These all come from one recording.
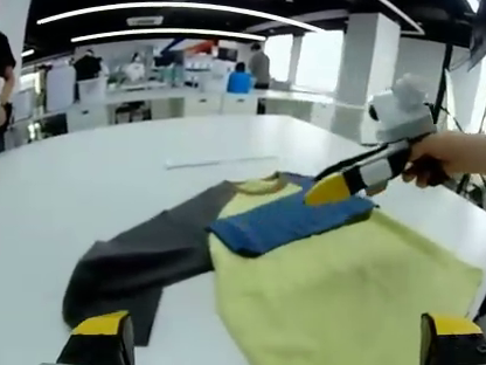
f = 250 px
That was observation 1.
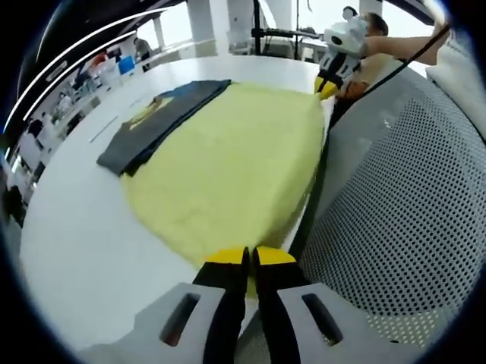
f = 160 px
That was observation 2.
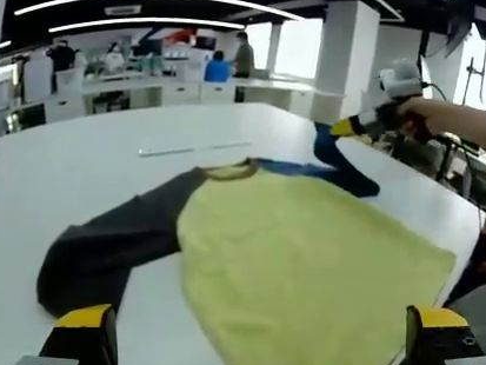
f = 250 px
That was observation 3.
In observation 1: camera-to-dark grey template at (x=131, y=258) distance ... 25.1 cm
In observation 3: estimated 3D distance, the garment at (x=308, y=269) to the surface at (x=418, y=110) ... 29.7 cm
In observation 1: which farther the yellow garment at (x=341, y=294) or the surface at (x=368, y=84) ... The surface at (x=368, y=84)
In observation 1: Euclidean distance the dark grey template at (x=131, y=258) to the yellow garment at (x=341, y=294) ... 23.9 cm
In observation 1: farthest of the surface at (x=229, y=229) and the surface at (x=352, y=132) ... The surface at (x=352, y=132)
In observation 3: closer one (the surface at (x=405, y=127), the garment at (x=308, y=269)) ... The garment at (x=308, y=269)
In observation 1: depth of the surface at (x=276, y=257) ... 28.9 cm
